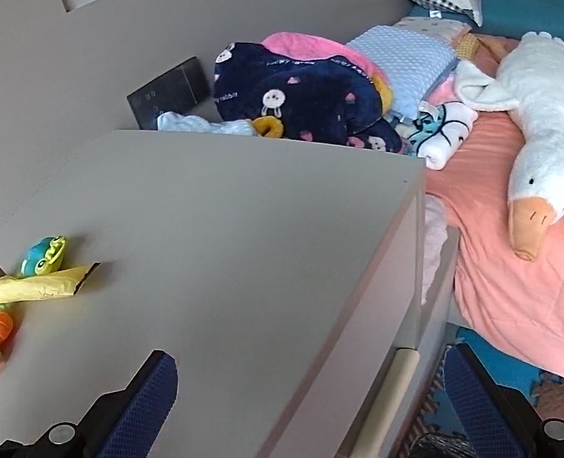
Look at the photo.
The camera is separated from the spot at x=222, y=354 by 22.5 centimeters.
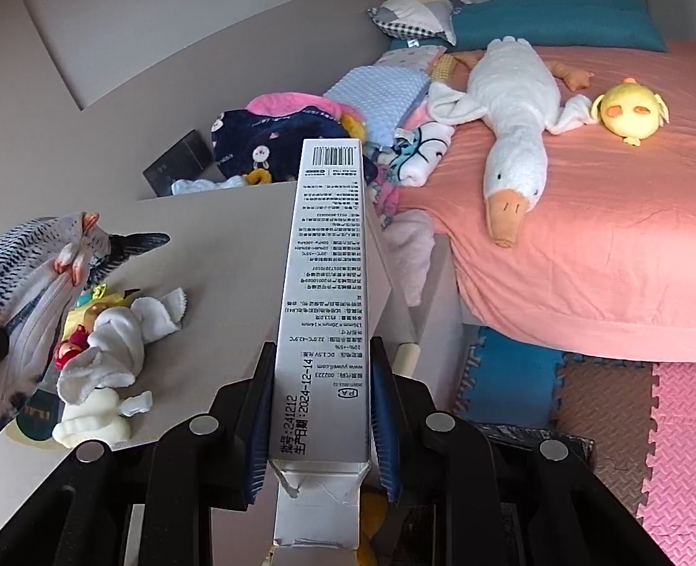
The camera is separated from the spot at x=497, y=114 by 82.0 centimeters.
